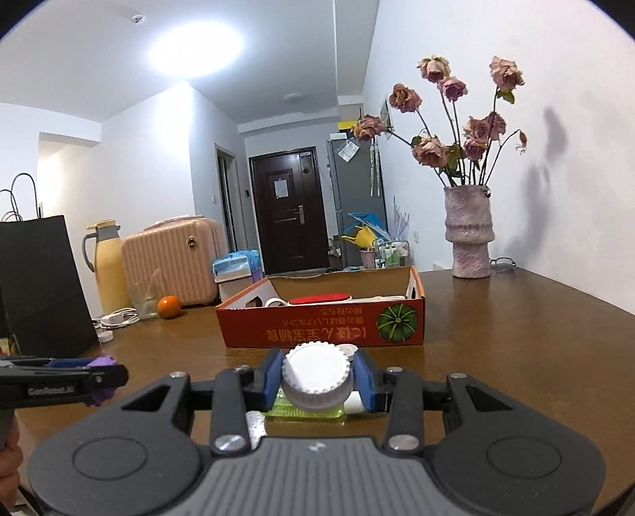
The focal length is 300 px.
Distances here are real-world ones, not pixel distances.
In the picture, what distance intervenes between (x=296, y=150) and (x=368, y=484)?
17.092ft

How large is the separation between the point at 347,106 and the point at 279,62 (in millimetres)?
1255

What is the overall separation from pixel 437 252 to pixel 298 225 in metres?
3.630

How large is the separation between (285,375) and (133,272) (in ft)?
2.628

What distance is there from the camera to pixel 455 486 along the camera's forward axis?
4.0 centimetres

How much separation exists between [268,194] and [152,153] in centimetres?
243.6

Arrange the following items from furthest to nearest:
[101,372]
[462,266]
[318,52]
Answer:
[318,52]
[462,266]
[101,372]

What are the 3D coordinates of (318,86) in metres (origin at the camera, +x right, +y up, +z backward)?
(-0.004, 2.682, -3.291)

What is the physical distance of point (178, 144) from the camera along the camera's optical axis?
263.4 cm

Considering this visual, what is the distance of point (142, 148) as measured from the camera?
8.675 ft

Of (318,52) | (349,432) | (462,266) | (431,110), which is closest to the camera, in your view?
(349,432)

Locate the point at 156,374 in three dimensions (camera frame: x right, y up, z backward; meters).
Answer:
(-0.257, -0.137, -0.402)

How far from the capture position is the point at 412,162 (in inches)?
71.30

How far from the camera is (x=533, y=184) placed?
603 mm

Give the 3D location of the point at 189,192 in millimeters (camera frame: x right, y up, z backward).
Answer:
(-1345, 980, -2749)

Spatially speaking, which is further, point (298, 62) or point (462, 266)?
point (298, 62)

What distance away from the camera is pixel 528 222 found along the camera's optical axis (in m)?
0.667

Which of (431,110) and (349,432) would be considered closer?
(349,432)

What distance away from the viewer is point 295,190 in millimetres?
4850

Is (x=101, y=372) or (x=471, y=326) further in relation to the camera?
(x=471, y=326)

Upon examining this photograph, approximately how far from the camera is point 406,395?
8.1cm

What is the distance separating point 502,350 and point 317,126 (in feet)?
16.619

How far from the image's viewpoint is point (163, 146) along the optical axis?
8.653 feet
